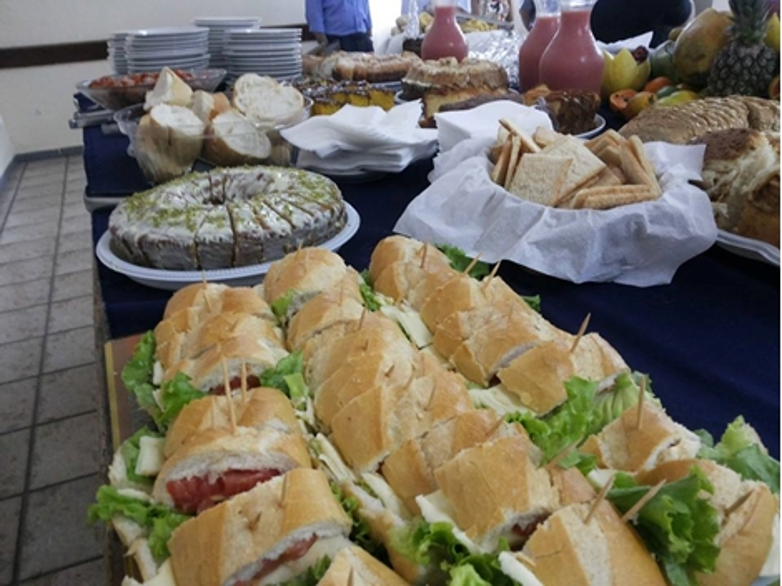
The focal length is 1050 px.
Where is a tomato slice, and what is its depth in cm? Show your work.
Pixel: (215, 490)
Edges: (172, 498), (282, 471)
Span in the image = √((282 − 172)² + (498 − 471)²) = 113 px
True span ≈ 6.3 cm
Distance = focal length × true span ÷ span in the image = 1050 × 6.3 ÷ 113 = 58.5 cm
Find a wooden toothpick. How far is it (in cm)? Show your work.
Pixel: (228, 397)
Edges: (223, 357), (235, 433)
Span in the image = √((235 − 223)² + (433 − 357)²) = 77 px
True span ≈ 4.4 cm
Distance = focal length × true span ÷ span in the image = 1050 × 4.4 ÷ 77 = 60.0 cm
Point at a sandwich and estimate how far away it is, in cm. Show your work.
Pixel: (227, 465)
Edges: (152, 491), (305, 441)
Span in the image = √((305 − 152)² + (491 − 441)²) = 161 px
True span ≈ 9.0 cm
Distance = focal length × true span ÷ span in the image = 1050 × 9.0 ÷ 161 = 58.7 cm
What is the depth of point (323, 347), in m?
0.68
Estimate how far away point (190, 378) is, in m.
0.66
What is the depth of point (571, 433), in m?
0.58
